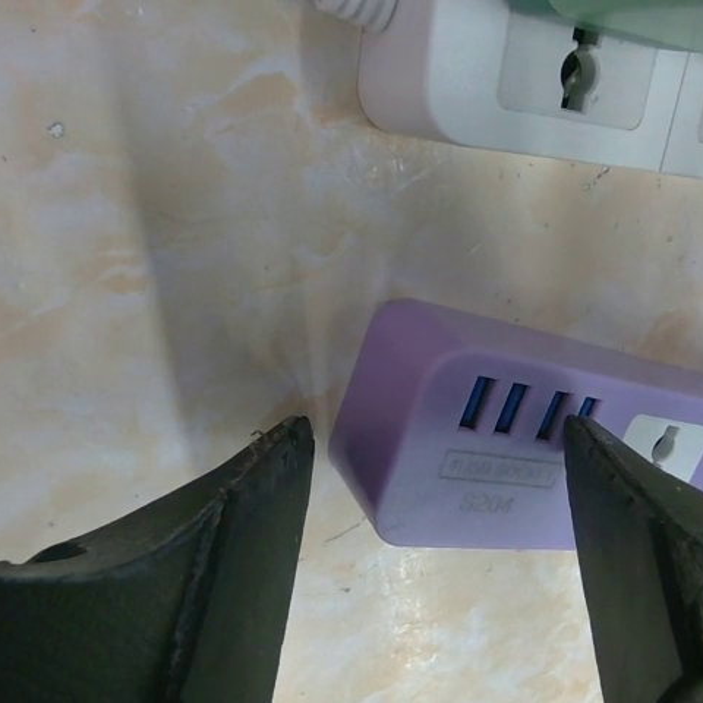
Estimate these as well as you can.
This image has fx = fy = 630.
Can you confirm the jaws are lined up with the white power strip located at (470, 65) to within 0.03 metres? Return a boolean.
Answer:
False
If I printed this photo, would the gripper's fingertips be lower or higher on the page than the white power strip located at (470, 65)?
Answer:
Lower
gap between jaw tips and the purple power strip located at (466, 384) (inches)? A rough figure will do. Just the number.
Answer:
1
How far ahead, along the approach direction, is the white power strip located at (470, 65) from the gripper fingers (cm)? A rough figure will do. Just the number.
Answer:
2
